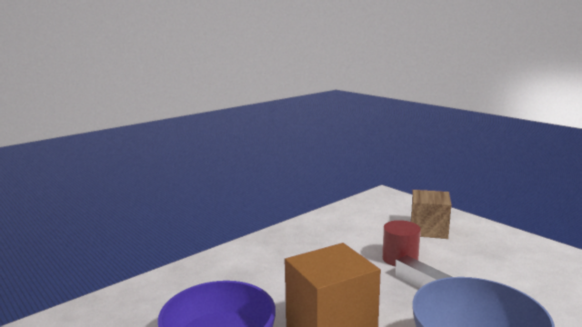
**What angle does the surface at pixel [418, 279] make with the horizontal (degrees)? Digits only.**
90

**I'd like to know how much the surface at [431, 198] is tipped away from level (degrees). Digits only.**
0

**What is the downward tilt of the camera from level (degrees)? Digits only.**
18

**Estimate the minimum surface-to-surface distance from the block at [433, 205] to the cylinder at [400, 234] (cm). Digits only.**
4.0

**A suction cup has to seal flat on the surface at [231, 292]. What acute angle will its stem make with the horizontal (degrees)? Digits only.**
19

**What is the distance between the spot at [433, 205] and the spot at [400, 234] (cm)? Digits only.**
8.3

